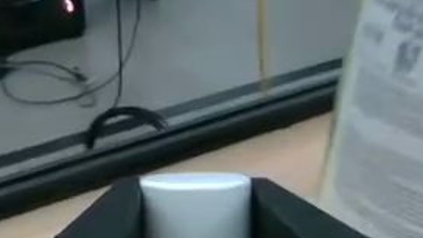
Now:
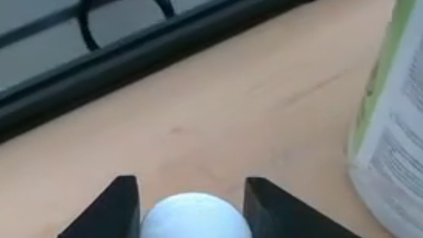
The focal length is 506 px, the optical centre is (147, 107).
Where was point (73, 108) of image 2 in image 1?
[64, 197]
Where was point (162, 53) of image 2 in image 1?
[148, 158]
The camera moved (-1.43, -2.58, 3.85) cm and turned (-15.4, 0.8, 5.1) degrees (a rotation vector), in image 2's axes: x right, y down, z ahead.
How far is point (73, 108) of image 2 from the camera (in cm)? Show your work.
Match in image 1: (64, 197)
Lens distortion: small
Corrected for the turn = (64, 197) rotated by (15.4, -0.8, -5.1) degrees = (60, 67)
Disparity in y = 67 - 108 = -41 px
Pixels from centre = 67 - 107 = -40 px
Depth = (focal length * move down - pixels from centre * move ahead) / disparity = (506 * (-2.58) - (-40) * 3.85) / (-41) = (-1305.48 - (-154)) / (-41) = -1151.48 / (-41) = 28.1 cm
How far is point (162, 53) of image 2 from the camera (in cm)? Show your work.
Match in image 1: (148, 158)
Lens distortion: small
Corrected for the turn = (148, 158) rotated by (15.4, -0.8, -5.1) degrees = (139, 21)
Disparity in y = 21 - 53 = -32 px
Pixels from centre = 21 - 107 = -86 px
Depth = (focal length * move down - pixels from centre * move ahead) / disparity = (506 * (-2.58) - (-86) * 3.85) / (-32) = (-1305.48 - (-331.1)) / (-32) = -974.38 / (-32) = 30.4 cm
